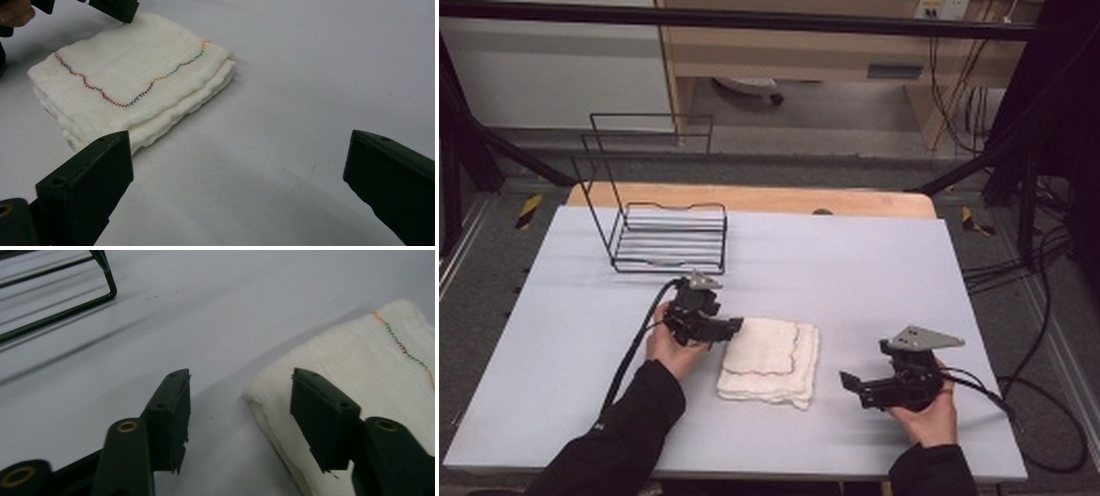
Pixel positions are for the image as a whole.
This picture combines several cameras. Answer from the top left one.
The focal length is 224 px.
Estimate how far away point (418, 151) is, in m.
0.13
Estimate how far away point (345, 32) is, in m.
0.20
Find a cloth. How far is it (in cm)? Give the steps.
Location: (133, 87)
Edge pixels: (61, 125), (196, 35)
Size in pixels = √((196 - 61)² + (125 - 35)²) = 162 px
Physical size ≈ 13.4 cm
Depth = focal length × physical size / size in pixels = 224 × 13.4 / 162 = 18.5 cm
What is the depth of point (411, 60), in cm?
16.6
